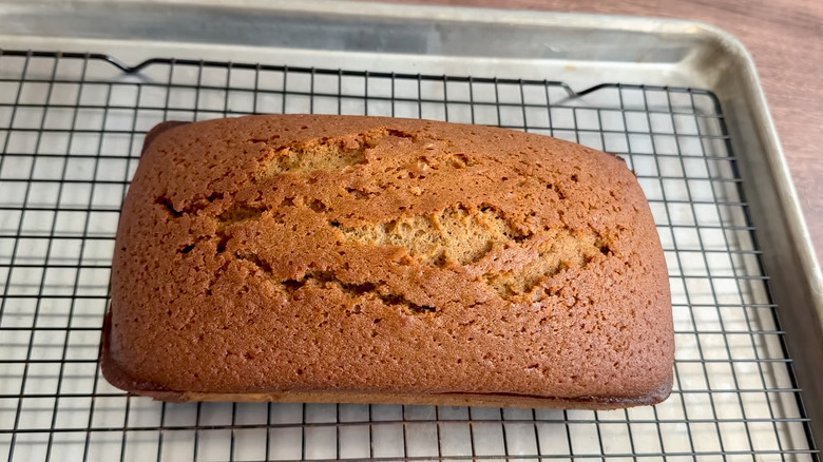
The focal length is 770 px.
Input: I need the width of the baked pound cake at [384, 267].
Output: 112 mm.
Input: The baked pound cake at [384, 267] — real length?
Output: 220 mm.
